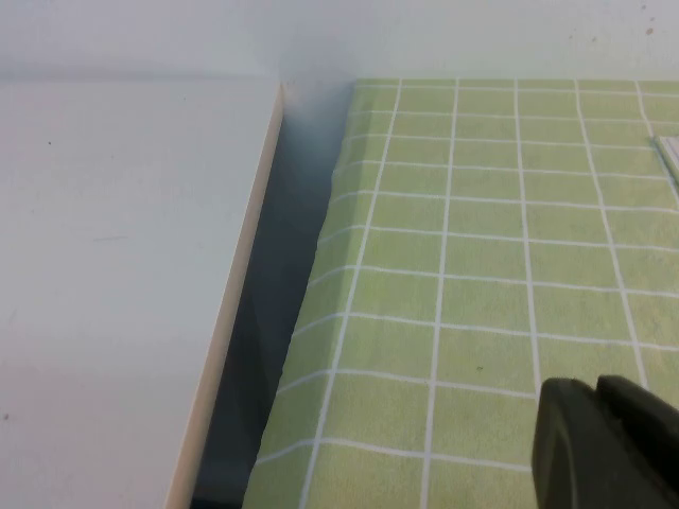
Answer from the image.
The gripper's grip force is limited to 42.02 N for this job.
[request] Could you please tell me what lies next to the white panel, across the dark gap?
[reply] A green surface with a grid of white lines lies next to the white panel, across the dark gap.
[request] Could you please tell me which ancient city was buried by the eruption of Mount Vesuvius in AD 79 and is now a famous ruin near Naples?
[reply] Pompeii was buried by the eruption of Mount Vesuvius in AD 79.
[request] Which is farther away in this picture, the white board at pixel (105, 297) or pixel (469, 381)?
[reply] white board at pixel (105, 297)
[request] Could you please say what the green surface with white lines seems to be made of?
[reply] Fabric, by the look of it
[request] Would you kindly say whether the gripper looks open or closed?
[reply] The gripper looks closed, with its two dark fingers close together.
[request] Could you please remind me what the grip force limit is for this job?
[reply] The grip force limit for this job is 42.02 N.
